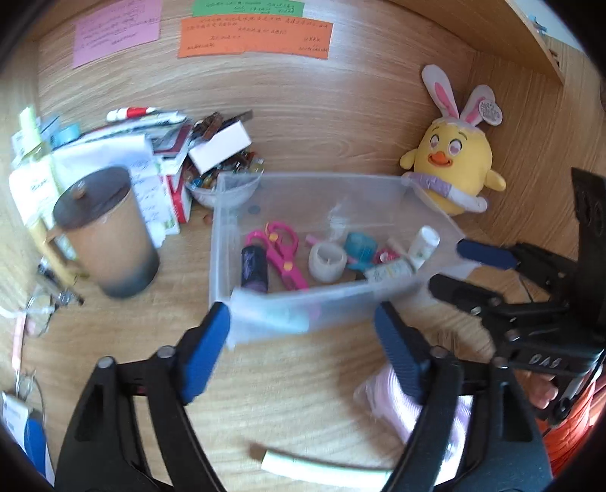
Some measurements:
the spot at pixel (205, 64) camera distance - 8.7 in
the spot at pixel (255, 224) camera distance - 11.5 in
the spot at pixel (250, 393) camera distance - 6.2 in
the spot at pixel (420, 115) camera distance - 14.1 in
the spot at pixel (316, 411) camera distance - 5.9 in
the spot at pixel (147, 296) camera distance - 7.9 in
